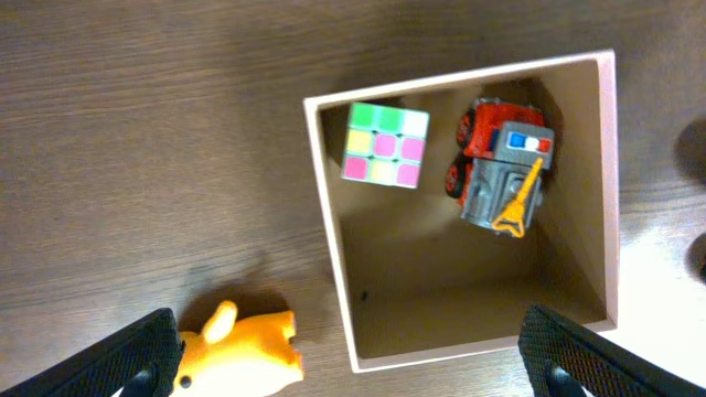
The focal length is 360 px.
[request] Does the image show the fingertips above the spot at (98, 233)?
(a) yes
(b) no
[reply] b
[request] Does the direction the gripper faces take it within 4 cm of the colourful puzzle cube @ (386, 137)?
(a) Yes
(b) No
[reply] a
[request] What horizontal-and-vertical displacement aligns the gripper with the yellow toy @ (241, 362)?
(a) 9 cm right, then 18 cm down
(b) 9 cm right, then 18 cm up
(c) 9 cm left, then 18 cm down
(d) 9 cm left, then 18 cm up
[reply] c
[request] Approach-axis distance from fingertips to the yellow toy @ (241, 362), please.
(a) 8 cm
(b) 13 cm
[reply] b
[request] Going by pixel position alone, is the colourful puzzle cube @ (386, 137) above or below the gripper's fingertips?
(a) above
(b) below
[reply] a
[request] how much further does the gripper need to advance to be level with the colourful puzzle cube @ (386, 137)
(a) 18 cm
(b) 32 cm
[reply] a
